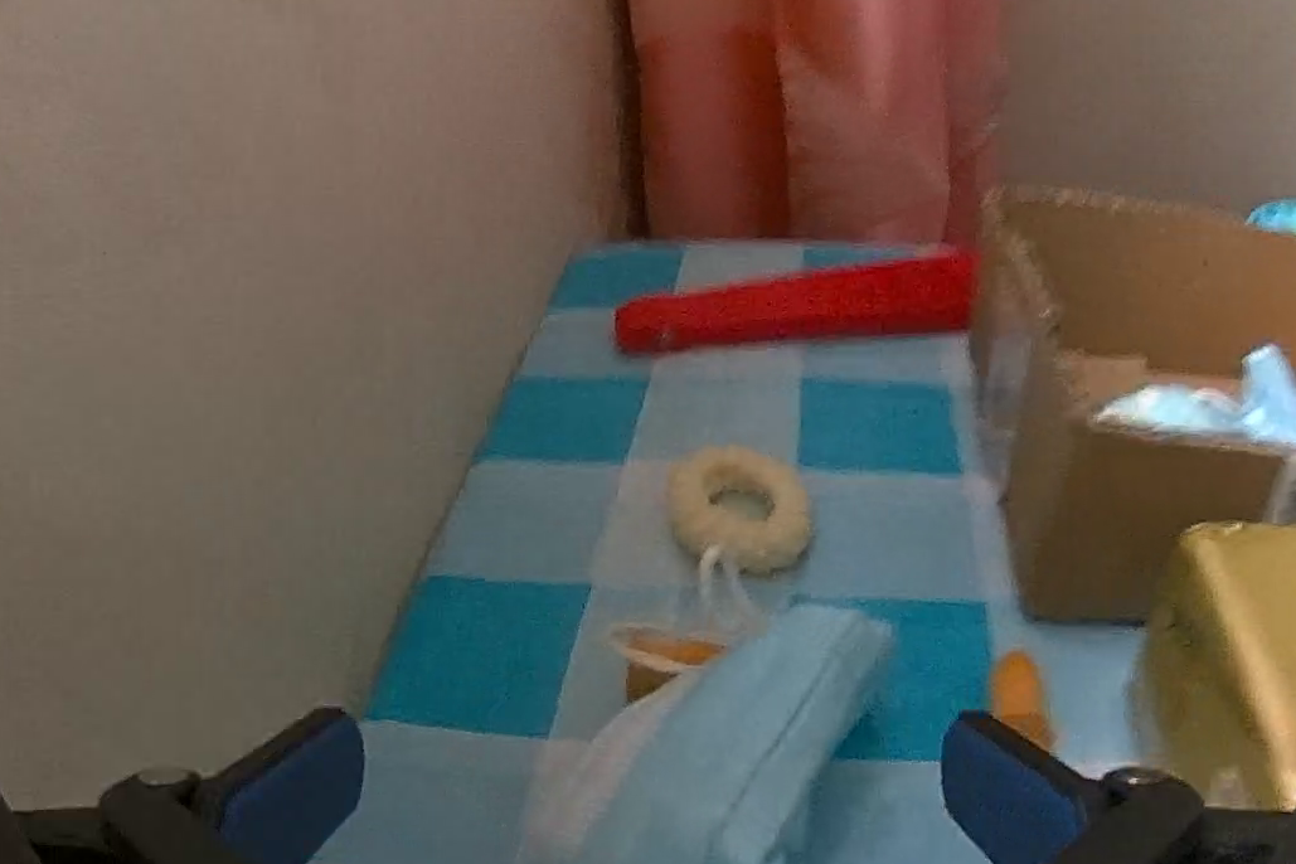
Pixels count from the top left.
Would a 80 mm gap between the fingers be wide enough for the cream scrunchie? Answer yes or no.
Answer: yes
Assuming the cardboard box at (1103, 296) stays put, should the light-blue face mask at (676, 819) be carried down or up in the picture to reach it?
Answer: up
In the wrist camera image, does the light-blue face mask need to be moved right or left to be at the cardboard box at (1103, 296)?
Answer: right
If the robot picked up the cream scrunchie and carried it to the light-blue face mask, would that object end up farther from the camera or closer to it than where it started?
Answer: closer
